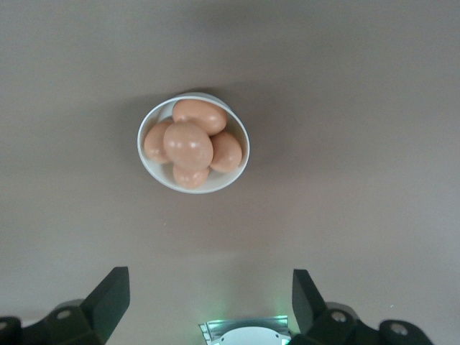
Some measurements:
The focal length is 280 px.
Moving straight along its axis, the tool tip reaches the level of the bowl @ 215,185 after 17.0 cm.
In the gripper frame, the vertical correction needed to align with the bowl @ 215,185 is 2.6 cm up.
